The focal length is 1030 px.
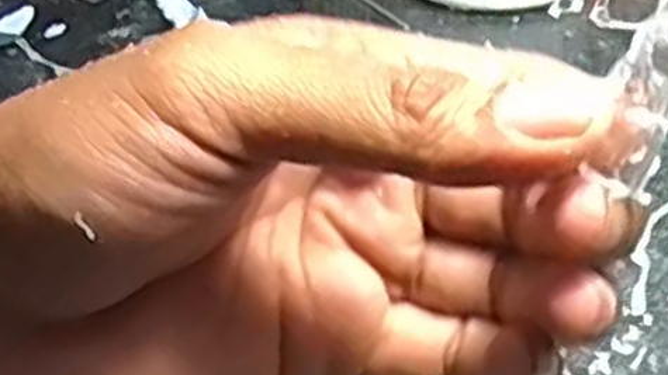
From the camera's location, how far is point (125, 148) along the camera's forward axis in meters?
0.17

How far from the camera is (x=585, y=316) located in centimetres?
17.2

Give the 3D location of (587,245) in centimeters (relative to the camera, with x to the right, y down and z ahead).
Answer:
(4.0, 0.9, 16.8)

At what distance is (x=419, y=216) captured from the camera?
216 millimetres

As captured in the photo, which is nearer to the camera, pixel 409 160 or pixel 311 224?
pixel 409 160

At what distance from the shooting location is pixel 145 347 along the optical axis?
197 millimetres

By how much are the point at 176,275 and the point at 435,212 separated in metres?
0.06

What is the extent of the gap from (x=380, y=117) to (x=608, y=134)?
36mm

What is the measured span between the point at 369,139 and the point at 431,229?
0.05m

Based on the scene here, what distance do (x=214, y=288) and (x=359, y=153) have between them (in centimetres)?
5.1

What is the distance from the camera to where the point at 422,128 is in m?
0.17

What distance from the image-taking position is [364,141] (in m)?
0.17

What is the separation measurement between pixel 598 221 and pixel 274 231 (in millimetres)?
70

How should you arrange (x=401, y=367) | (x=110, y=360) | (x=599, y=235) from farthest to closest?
(x=401, y=367) → (x=110, y=360) → (x=599, y=235)

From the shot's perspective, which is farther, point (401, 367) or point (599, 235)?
point (401, 367)

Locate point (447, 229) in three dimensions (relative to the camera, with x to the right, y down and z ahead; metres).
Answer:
(0.023, 0.009, 0.217)

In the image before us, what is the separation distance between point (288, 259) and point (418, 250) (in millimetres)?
27

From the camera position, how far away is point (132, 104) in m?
0.17

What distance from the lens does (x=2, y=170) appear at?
0.17m

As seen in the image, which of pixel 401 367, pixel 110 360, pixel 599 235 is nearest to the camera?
pixel 599 235

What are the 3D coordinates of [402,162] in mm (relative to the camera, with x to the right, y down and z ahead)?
(11, -4, 171)

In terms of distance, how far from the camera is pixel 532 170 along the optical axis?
0.17 m

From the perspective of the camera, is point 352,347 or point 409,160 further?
point 352,347
